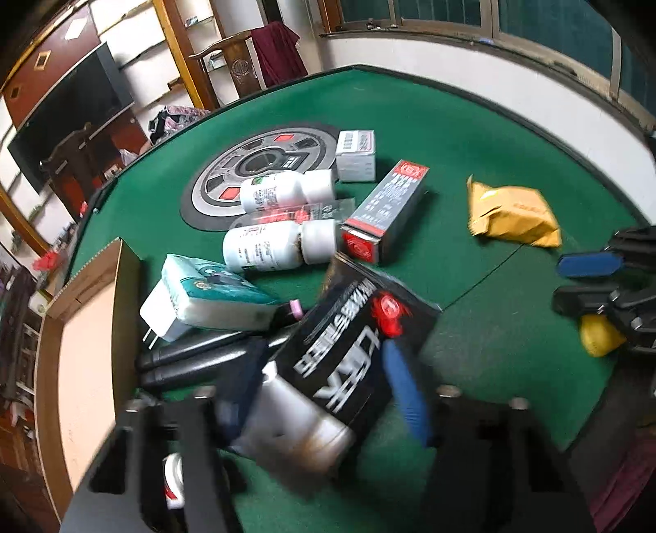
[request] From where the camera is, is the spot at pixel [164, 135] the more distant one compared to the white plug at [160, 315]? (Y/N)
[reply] Y
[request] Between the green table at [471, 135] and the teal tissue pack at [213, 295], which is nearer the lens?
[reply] The teal tissue pack
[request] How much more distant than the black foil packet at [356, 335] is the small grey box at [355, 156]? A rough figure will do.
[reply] About 8 centimeters
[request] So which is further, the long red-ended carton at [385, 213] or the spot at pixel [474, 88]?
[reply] The spot at pixel [474, 88]
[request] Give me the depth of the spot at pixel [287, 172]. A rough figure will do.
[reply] About 19 centimeters
